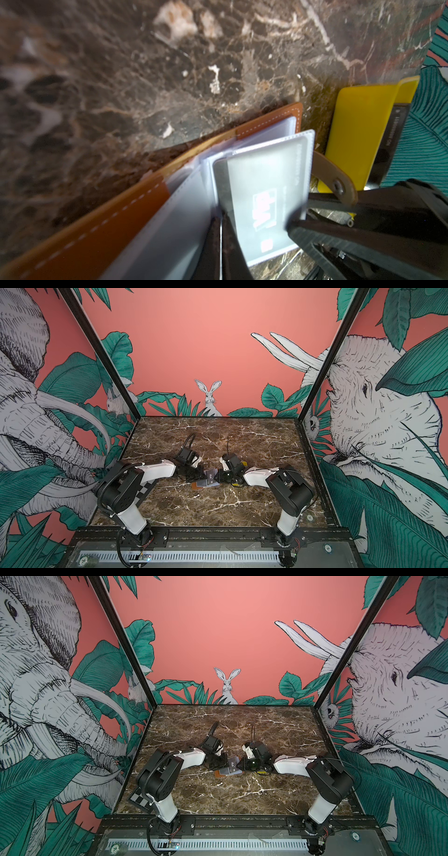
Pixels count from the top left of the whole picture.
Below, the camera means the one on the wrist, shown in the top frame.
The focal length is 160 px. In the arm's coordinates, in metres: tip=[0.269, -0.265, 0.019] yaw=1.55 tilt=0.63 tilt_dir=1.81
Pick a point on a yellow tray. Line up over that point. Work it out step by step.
Yellow tray: pixel (358, 135)
Spot straight below the gripper: (211, 217)
Gap right in the picture ≈ 0.135 m
Gap up in the picture ≈ 0.035 m
Picture right, in the arm's axes = (cos(yaw), sin(yaw)) = (cos(1.55), sin(1.55)) = (0.021, 1.000)
Picture up, in the arm's axes = (-sin(yaw), cos(yaw)) = (-1.000, 0.021)
Move = gap right × picture right + gap up × picture up = 0.135 × (0.021, 1.000) + 0.035 × (-1.000, 0.021) = (-0.032, 0.136) m
New position = tip + move = (0.269, -0.265) + (-0.032, 0.136) = (0.237, -0.129) m
Distance to move = √((-0.032)² + 0.136²) = 0.140 m
Already lined up (within 0.02 m)? 0.140 ≥ 0.02, so no
